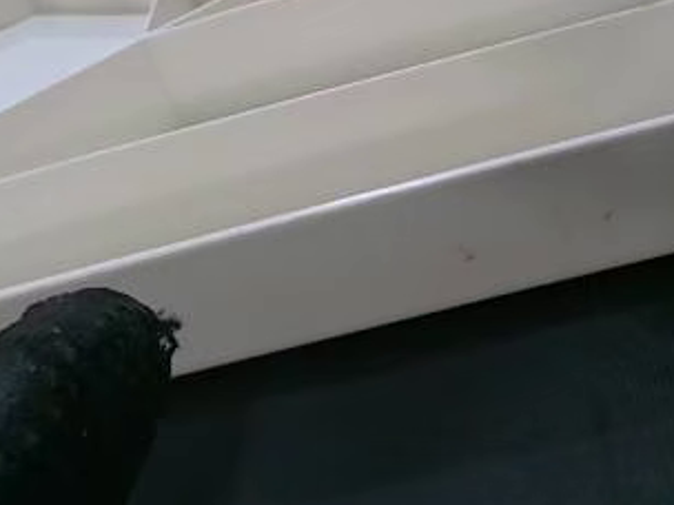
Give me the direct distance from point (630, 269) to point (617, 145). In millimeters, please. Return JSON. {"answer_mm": 32}
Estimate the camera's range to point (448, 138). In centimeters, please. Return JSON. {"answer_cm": 19.8}
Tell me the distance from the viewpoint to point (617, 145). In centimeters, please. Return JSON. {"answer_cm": 15.9}
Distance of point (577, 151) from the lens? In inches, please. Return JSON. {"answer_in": 6.2}
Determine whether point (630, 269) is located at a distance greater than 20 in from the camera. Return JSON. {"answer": false}
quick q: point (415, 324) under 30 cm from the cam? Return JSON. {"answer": true}
